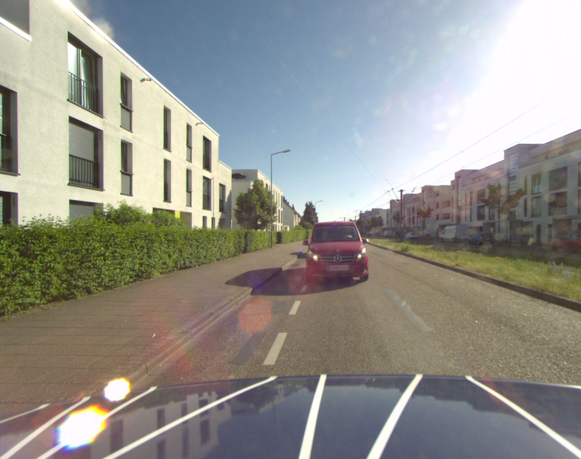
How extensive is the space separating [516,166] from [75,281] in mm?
48223

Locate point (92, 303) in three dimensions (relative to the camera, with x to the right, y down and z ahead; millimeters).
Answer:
(-4149, 1596, 6599)

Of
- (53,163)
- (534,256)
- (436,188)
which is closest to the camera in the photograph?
(53,163)

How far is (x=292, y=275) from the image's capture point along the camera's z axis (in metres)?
10.9

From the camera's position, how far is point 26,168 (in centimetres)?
935

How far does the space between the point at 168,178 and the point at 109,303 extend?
11.3 meters

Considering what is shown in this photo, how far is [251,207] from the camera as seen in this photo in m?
25.8

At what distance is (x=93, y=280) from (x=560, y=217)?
117ft

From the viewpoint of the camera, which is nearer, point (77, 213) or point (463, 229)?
point (77, 213)

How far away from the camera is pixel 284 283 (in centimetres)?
943

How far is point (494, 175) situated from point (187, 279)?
154 ft

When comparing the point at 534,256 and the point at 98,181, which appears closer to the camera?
the point at 98,181

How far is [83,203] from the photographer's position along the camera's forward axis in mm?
11186

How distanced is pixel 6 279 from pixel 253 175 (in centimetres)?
3163

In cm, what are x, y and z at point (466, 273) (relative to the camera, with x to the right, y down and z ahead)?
(583, 145, 864)

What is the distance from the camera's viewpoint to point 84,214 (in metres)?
11.5

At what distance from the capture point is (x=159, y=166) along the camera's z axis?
15.7m

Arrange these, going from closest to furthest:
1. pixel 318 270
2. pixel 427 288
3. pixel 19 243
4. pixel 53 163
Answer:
pixel 19 243, pixel 427 288, pixel 318 270, pixel 53 163

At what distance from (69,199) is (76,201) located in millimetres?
259

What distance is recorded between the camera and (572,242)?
18.3m

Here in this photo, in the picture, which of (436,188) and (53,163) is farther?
(436,188)

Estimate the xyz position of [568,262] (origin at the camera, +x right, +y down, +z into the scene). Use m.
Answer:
(13.11, 1.57, 11.75)

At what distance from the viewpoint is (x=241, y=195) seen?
27.2 meters
